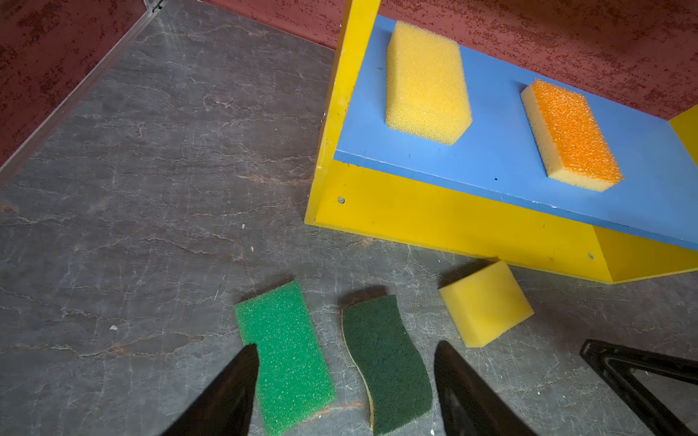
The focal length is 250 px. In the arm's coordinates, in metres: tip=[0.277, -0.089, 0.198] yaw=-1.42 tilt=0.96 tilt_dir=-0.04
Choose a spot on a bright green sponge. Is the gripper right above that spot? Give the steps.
Bright green sponge: at (294, 380)
Going straight down, the gripper lands at: (303, 351)
Error right in the image ≈ -0.005 m
Error up in the image ≈ -0.022 m
Image right, in the arm's axes = (cos(yaw), sin(yaw)) = (cos(-1.42), sin(-1.42)) = (0.150, -0.989)
Image up, in the arm's axes = (-sin(yaw), cos(yaw)) = (0.989, 0.150)
Move = error right * image right + error up * image up = -0.005 * (0.150, -0.989) + (-0.022) * (0.989, 0.150) = (-0.023, 0.002) m
Goal = tip + move = (0.277, -0.089) + (-0.023, 0.002) = (0.254, -0.087) m
Length of the move = sqrt((-0.023)^2 + 0.002^2) = 0.023 m
Lined up (within 0.02 m)? 0.023 >= 0.02, so no
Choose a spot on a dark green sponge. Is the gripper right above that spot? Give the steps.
Dark green sponge: at (384, 353)
Going straight down, the gripper lands at: (303, 351)
Error right in the image ≈ 0.084 m
Error up in the image ≈ -0.003 m
Image right, in the arm's axes = (cos(yaw), sin(yaw)) = (cos(-1.42), sin(-1.42)) = (0.150, -0.989)
Image up, in the arm's axes = (-sin(yaw), cos(yaw)) = (0.989, 0.150)
Move = error right * image right + error up * image up = 0.084 * (0.150, -0.989) + (-0.003) * (0.989, 0.150) = (0.010, -0.084) m
Goal = tip + move = (0.277, -0.089) + (0.010, -0.084) = (0.287, -0.173) m
Length of the move = sqrt(0.010^2 + (-0.084)^2) = 0.085 m
Lined up (within 0.02 m)? 0.085 >= 0.02, so no
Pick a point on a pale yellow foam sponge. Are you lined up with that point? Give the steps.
Pale yellow foam sponge: at (427, 105)
Going straight down, the gripper lands at: (303, 351)
Error right in the image ≈ 0.076 m
Error up in the image ≈ 0.172 m
Image right, in the arm's axes = (cos(yaw), sin(yaw)) = (cos(-1.42), sin(-1.42)) = (0.150, -0.989)
Image up, in the arm's axes = (-sin(yaw), cos(yaw)) = (0.989, 0.150)
Move = error right * image right + error up * image up = 0.076 * (0.150, -0.989) + 0.172 * (0.989, 0.150) = (0.182, -0.049) m
Goal = tip + move = (0.277, -0.089) + (0.182, -0.049) = (0.459, -0.138) m
Length of the move = sqrt(0.182^2 + (-0.049)^2) = 0.188 m
Lined up (within 0.02 m)? 0.188 >= 0.02, so no
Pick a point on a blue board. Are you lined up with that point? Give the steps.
Blue board: at (490, 165)
Going straight down, the gripper lands at: (303, 351)
Error right in the image ≈ 0.154 m
Error up in the image ≈ 0.147 m
Image right, in the arm's axes = (cos(yaw), sin(yaw)) = (cos(-1.42), sin(-1.42)) = (0.150, -0.989)
Image up, in the arm's axes = (-sin(yaw), cos(yaw)) = (0.989, 0.150)
Move = error right * image right + error up * image up = 0.154 * (0.150, -0.989) + 0.147 * (0.989, 0.150) = (0.168, -0.130) m
Goal = tip + move = (0.277, -0.089) + (0.168, -0.130) = (0.445, -0.219) m
Length of the move = sqrt(0.168^2 + (-0.130)^2) = 0.212 m
Lined up (within 0.02 m)? 0.212 >= 0.02, so no
